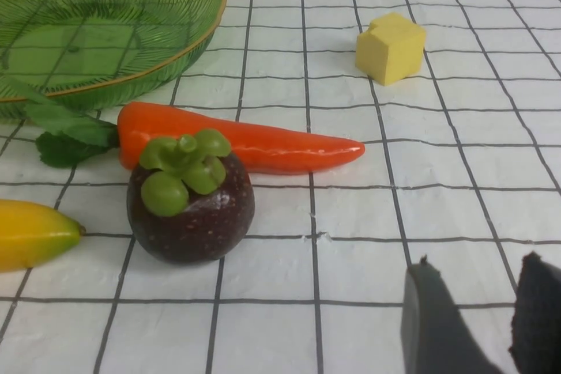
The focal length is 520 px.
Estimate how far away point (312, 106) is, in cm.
38.5
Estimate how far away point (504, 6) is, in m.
0.495
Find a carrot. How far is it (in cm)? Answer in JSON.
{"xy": [275, 150], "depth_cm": 31.7}
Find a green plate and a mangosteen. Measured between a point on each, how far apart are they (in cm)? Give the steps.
Green plate: at (93, 27), depth ≈ 46.8 cm
Mangosteen: at (190, 190), depth ≈ 24.6 cm
Offset across the image ≈ 18.5 cm
Depth offset = 46.8 - 24.6 = 22.2 cm
Total distance = sqrt(offset across the image^2 + depth offset^2) = sqrt(18.5^2 + 22.2^2) = 28.9 cm
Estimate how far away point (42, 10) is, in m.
0.479
